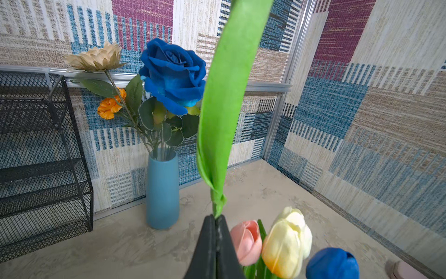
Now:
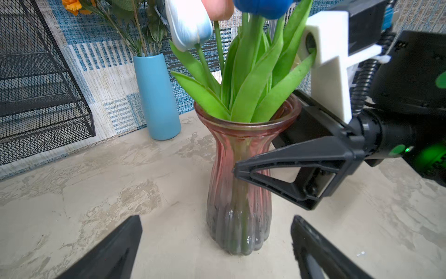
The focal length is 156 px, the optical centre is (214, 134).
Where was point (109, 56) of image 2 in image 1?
[125, 138]
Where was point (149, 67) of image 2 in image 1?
[163, 171]
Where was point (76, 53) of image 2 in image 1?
[95, 136]
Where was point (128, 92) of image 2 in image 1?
[133, 167]
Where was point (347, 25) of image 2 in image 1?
out of view
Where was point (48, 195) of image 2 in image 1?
out of view
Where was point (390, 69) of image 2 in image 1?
out of view
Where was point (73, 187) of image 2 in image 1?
out of view
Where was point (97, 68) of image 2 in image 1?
[111, 147]
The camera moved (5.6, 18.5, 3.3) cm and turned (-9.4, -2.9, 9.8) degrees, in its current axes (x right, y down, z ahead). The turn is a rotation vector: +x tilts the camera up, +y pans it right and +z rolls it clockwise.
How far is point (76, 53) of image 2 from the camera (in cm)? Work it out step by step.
Match in image 1: (95, 136)
Lens distortion: small, but non-square pixels can throw off triangulation
Depth: about 40.3 cm
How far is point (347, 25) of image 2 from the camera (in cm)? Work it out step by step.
Match in image 1: out of view, so can't triangulate
Depth: about 10.5 cm
